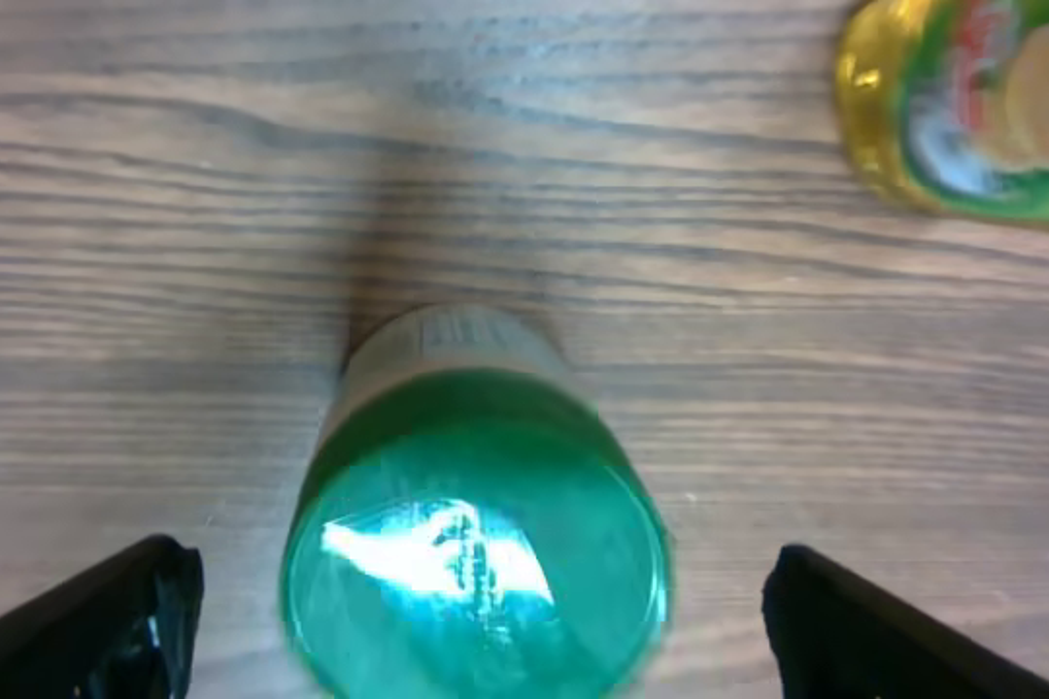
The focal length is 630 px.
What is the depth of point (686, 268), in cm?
17.7
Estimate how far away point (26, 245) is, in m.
0.162
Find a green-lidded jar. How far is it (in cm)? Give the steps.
Position in the image: (476, 565)
Edges: (300, 501), (649, 501)
Size in pixels = 649 - 300 = 349 px
True size ~ 5.6 cm
Distance from the camera = focal length * true size / size in pixels = 630 * 5.6 / 349 = 10.1 cm
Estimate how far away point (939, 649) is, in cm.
6.3
